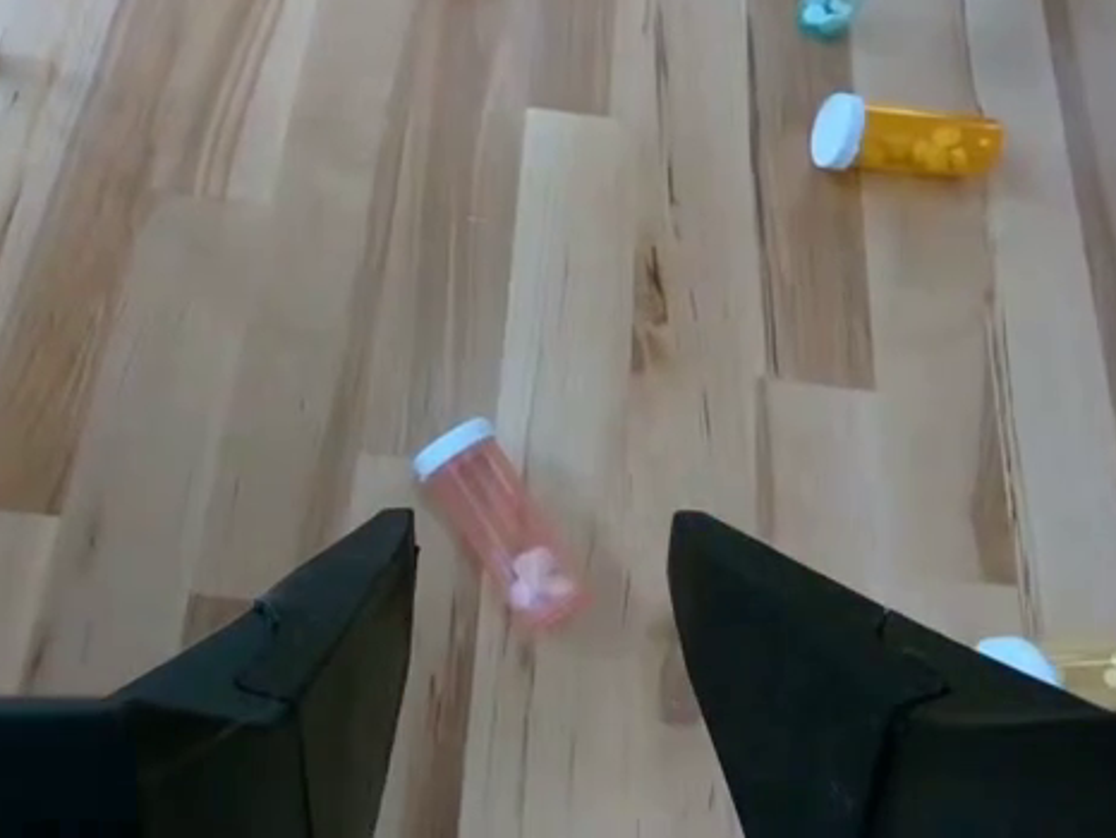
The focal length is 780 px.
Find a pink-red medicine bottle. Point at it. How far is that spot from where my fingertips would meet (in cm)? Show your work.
Where the fingertips would meet: pixel (558, 549), depth: about 11.0 cm
Pink-red medicine bottle: pixel (494, 515), depth: about 24.5 cm
Ahead = object depth - fingertip depth = 24.5 - 11.0 = 13.5 cm
Right of the fingertips: about -0.8 cm
Down from the fingertips: about 1.3 cm
Total distance = sqrt(ahead^2 + right^2 + down^2) = sqrt(13.5^2 + (-0.8)^2 + 1.3^2) = 13.6 cm
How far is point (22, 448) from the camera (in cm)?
24.3
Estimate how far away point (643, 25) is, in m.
0.31
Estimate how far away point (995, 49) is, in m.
0.32
